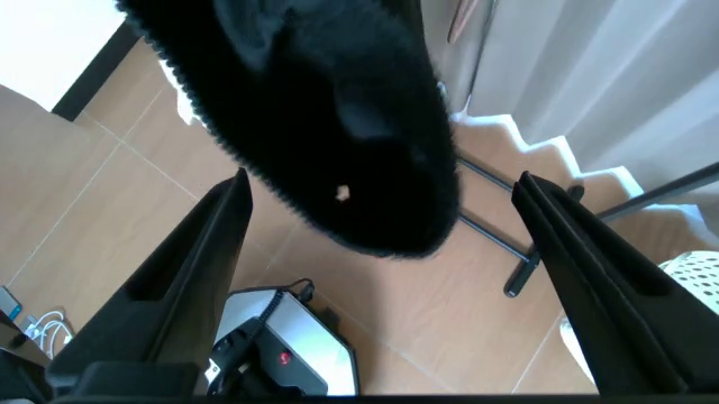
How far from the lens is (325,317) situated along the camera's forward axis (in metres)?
1.17

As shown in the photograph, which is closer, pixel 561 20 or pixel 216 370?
pixel 561 20

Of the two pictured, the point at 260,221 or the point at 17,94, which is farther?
the point at 17,94

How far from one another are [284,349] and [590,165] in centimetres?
101.9

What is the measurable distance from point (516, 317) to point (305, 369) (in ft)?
2.10

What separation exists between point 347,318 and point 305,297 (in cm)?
23.7

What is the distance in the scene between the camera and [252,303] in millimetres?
976

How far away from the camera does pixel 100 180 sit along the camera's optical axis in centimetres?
143.6

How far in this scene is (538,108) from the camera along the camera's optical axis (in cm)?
100.1

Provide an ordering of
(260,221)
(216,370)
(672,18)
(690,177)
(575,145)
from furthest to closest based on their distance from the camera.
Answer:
(260,221) > (575,145) > (216,370) > (672,18) > (690,177)

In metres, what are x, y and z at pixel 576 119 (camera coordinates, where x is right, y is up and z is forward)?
(0.622, 0.230, 1.034)

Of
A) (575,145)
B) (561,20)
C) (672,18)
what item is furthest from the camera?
(575,145)

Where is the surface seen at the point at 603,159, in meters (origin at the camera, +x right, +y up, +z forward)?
(0.704, 0.116, 1.042)

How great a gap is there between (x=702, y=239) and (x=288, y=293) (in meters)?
1.21

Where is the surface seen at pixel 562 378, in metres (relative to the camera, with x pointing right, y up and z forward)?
(0.586, -0.512, 1.041)

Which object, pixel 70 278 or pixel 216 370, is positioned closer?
pixel 216 370

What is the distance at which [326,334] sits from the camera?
931 millimetres

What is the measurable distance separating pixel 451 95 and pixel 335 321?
0.81 meters

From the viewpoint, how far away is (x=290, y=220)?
129.4 cm

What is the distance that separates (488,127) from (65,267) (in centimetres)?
162.2

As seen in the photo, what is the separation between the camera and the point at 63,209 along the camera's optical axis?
4.658 feet

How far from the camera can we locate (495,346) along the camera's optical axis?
3.579ft

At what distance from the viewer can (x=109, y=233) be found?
136.8 cm
